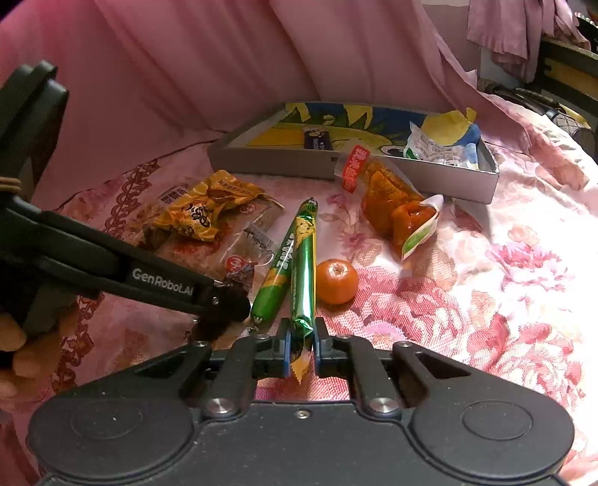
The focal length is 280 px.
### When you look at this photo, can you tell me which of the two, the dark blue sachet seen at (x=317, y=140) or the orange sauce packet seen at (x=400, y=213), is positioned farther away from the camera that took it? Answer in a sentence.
For the dark blue sachet seen at (x=317, y=140) versus the orange sauce packet seen at (x=400, y=213), the deeper object is the dark blue sachet.

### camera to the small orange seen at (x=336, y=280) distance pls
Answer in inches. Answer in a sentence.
The z-distance from the camera to the small orange seen at (x=336, y=280) is 7.7 inches.

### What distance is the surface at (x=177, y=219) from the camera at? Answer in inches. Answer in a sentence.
In camera coordinates, the surface at (x=177, y=219) has a depth of 9.2 inches.

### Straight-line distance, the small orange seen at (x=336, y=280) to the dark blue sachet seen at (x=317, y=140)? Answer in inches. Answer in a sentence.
A straight line from the small orange seen at (x=336, y=280) to the dark blue sachet seen at (x=317, y=140) would be 10.1 inches long.

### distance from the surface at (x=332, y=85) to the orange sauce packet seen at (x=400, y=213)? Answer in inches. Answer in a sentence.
The real-world distance between the surface at (x=332, y=85) and the orange sauce packet seen at (x=400, y=213) is approximately 14.3 inches.

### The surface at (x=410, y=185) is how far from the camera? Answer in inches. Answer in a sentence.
The estimated depth of the surface at (x=410, y=185) from the camera is 9.4 inches.

